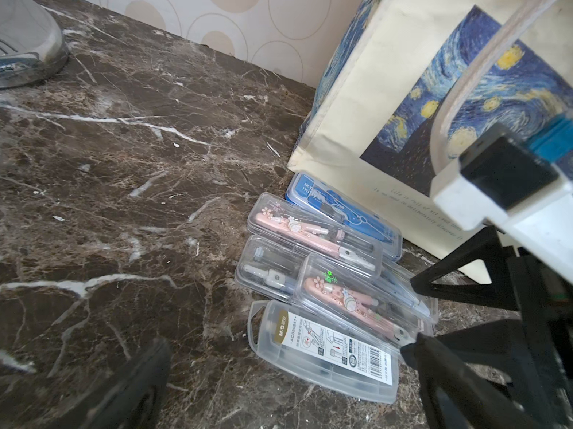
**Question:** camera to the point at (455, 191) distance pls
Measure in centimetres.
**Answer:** I'd say 12.2 centimetres.

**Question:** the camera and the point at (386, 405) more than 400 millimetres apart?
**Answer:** no

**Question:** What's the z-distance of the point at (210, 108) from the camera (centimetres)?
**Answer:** The point at (210, 108) sits about 32.2 centimetres away.

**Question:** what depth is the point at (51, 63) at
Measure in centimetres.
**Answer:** 25.1 centimetres.

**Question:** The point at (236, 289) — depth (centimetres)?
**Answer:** Looks like 21.6 centimetres.

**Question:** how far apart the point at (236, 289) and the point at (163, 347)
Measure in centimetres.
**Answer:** My estimate is 12.3 centimetres.

